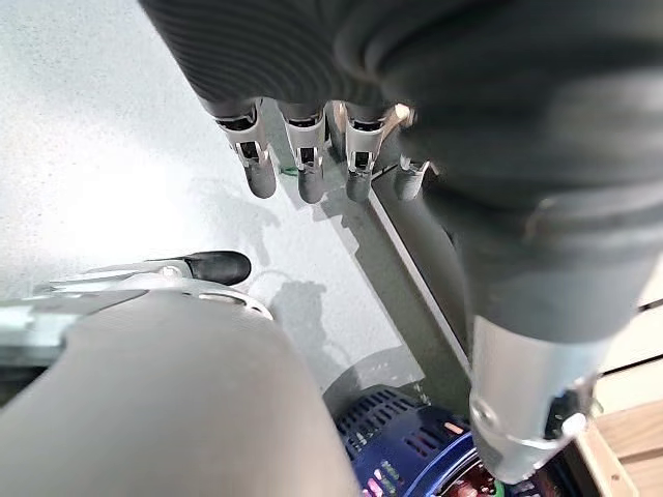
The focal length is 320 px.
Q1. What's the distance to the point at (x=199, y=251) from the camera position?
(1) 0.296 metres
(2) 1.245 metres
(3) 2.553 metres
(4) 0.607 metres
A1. (4)

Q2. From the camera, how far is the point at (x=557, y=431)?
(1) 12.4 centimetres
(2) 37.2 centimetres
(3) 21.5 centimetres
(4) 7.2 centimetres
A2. (4)

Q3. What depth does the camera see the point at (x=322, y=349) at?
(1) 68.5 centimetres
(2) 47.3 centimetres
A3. (1)

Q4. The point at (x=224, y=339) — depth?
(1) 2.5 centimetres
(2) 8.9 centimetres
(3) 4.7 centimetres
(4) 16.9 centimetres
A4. (4)

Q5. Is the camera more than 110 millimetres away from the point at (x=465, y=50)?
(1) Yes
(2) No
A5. (2)

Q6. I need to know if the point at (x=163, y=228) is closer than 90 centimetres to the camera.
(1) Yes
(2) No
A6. (1)

